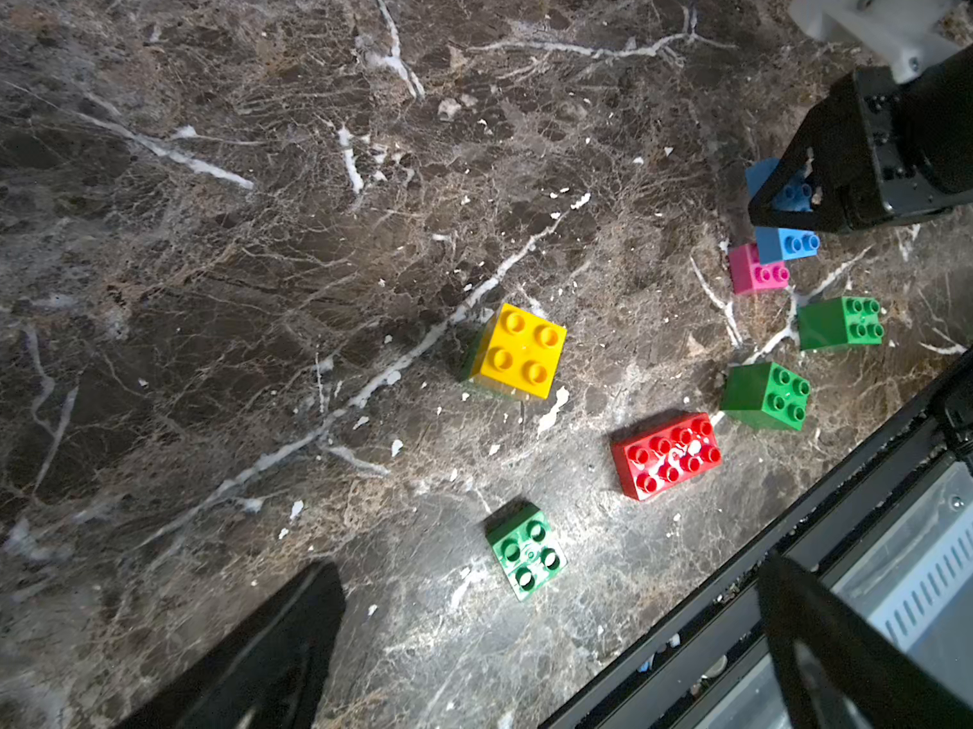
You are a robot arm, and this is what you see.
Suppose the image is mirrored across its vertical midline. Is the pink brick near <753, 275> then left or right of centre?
Left.
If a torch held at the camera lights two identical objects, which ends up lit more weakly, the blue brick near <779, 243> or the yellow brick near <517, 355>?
The blue brick.
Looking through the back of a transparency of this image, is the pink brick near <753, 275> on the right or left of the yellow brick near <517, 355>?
Left.
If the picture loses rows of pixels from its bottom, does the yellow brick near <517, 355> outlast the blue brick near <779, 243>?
No.
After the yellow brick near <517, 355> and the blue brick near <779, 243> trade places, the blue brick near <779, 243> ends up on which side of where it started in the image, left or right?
Left.
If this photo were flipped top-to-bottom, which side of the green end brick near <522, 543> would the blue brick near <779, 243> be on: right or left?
Right.
